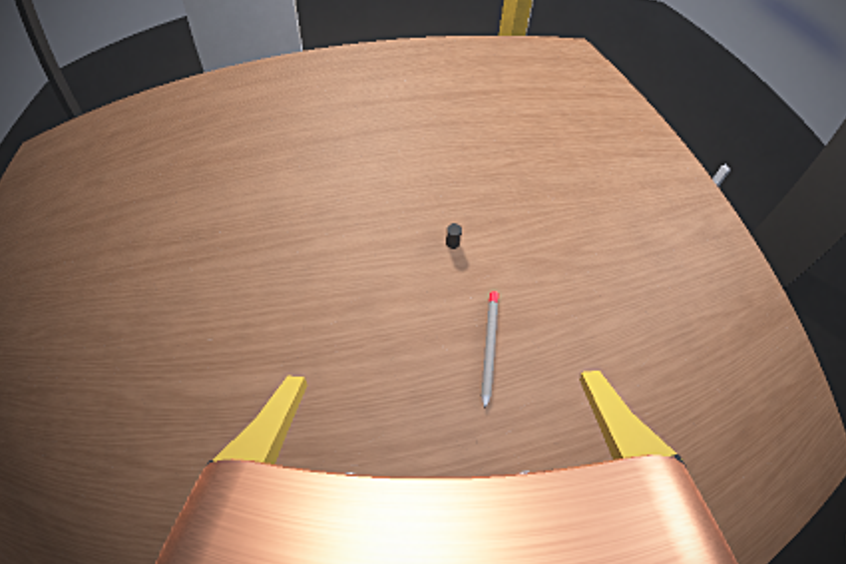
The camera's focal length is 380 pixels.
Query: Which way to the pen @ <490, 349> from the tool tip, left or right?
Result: right
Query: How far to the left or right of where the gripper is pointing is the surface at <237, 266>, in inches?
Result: left by 11.1 inches
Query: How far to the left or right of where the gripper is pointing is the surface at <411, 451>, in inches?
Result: left by 1.6 inches
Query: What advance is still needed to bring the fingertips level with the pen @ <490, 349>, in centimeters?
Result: 24.6 centimeters
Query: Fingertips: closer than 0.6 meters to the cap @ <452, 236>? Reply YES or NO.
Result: YES
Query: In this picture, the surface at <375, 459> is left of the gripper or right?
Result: left
